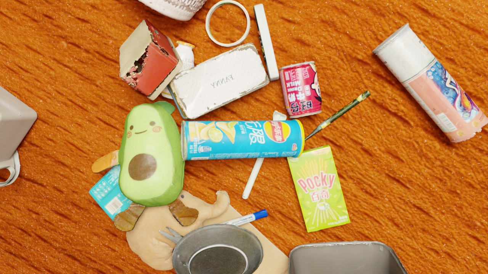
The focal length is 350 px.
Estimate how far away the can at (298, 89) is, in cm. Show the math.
Edge pixels: (296, 64), (306, 116)
Physical size across the line of sight ≈ 9.7 cm
Apparent size = √((306 − 296)² + (116 − 64)²) = 53 px
Distance = focal length × physical size ÷ apparent size = 350 × 9.7 ÷ 53 = 64.1 cm
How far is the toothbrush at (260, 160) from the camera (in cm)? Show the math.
Edge pixels: (279, 111), (246, 199)
Physical size across the line of sight ≈ 18.5 cm
Apparent size = √((279 − 246)² + (199 − 111)²) = 94 px
Distance = focal length × physical size ÷ apparent size = 350 × 18.5 ÷ 94 = 68.9 cm
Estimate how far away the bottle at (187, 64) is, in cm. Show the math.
Edge pixels: (188, 42), (171, 99)
Physical size across the line of sight ≈ 11.2 cm
Apparent size = √((188 − 171)² + (99 − 42)²) = 59 px
Distance = focal length × physical size ÷ apparent size = 350 × 11.2 ÷ 59 = 66.4 cm
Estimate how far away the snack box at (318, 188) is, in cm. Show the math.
Edge pixels: (308, 150), (328, 228)
Physical size across the line of sight ≈ 15.7 cm
Apparent size = √((328 − 308)² + (228 − 150)²) = 81 px
Distance = focal length × physical size ÷ apparent size = 350 × 15.7 ÷ 81 = 67.8 cm
